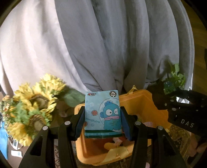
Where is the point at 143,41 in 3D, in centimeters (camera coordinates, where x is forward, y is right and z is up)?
(22.1, 14.6, 16.6)

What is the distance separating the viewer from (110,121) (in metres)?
0.099

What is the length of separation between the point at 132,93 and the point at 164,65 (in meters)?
0.259

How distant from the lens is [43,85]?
0.577 feet

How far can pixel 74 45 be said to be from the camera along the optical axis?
0.250 meters

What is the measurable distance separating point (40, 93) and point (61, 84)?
0.072m

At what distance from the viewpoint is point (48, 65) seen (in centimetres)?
23.1

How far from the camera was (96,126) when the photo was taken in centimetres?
9.6

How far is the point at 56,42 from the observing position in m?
0.244

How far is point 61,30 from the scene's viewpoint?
0.775ft

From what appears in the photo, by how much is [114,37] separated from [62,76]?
0.239m

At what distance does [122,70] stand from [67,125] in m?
0.309

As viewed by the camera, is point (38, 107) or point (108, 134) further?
point (38, 107)

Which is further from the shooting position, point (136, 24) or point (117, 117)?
point (136, 24)

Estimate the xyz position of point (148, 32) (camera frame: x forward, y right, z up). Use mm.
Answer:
(205, 169, 204)

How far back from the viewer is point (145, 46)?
234 mm

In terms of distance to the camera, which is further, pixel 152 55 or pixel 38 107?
pixel 152 55
